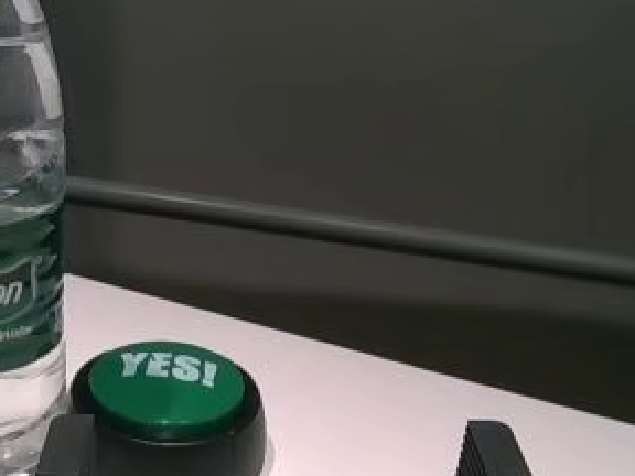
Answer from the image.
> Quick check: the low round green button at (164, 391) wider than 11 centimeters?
no
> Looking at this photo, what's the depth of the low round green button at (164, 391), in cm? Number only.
32.9
